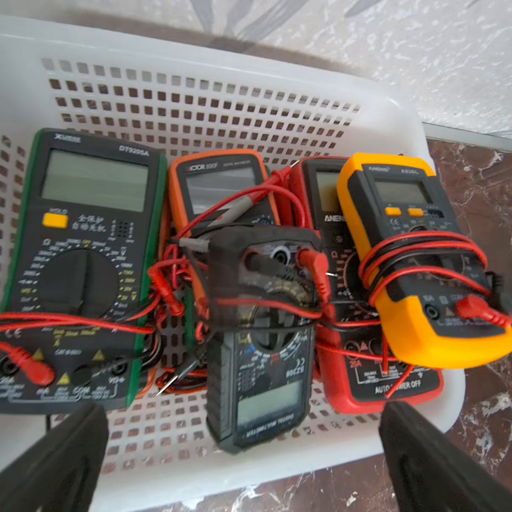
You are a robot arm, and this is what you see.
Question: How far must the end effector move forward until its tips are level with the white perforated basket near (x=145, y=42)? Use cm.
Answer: 17.4

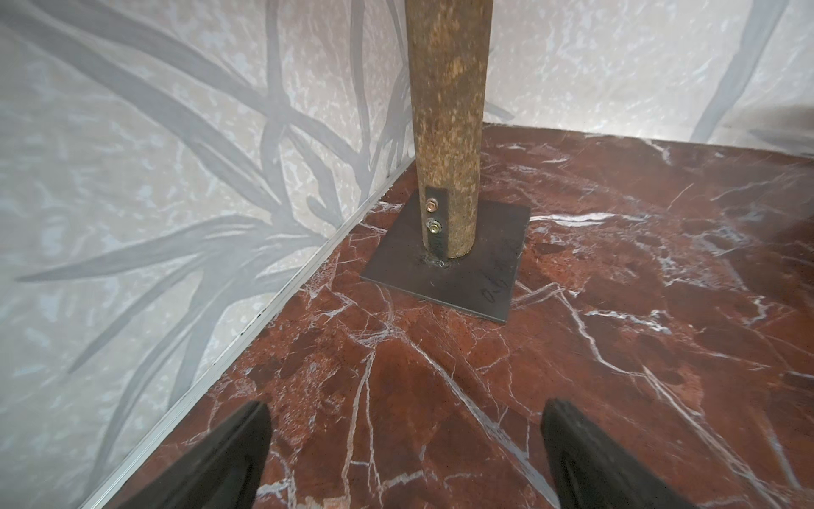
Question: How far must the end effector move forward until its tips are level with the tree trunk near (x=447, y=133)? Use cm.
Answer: 14.6

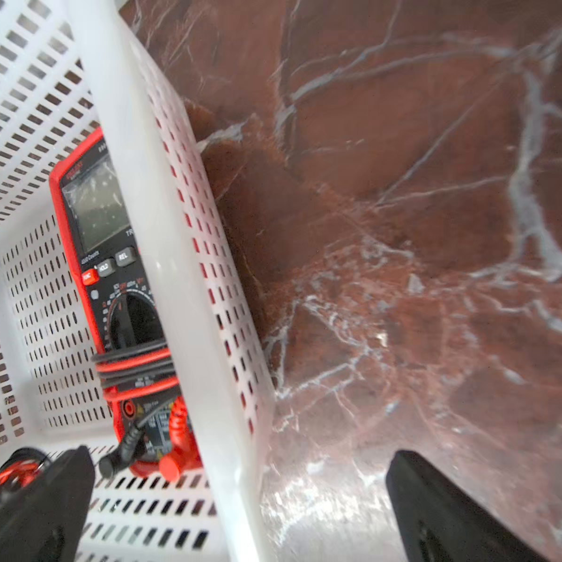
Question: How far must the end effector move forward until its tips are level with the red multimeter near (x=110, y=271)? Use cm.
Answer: 8.7

